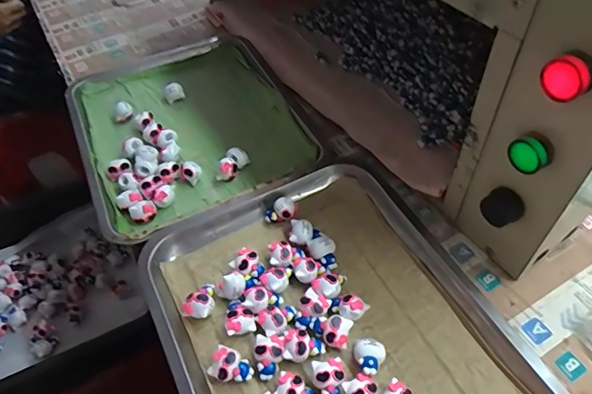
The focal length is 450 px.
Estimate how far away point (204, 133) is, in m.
0.565
